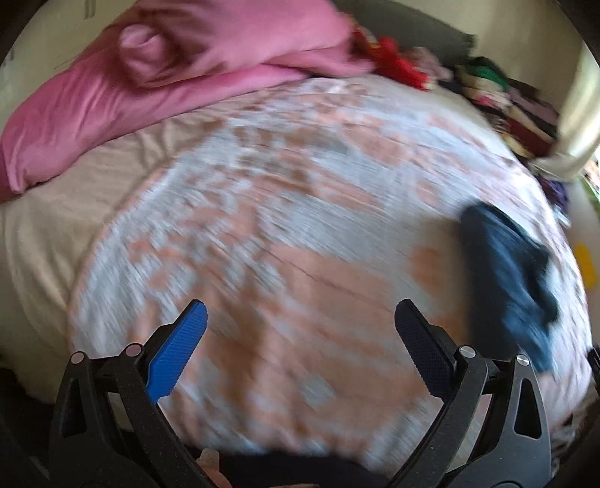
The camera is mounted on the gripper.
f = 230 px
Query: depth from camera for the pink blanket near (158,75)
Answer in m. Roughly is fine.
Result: Somewhere near 0.22 m.
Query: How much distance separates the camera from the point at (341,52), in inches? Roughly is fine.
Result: I'd say 24 in.
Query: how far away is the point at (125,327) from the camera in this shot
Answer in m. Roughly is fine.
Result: Estimated at 0.14 m.
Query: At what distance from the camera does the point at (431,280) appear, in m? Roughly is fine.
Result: I'd estimate 0.19 m.
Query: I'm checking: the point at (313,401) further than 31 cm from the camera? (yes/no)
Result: No
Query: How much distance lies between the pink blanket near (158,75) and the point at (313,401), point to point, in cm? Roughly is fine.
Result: Looks like 42 cm.
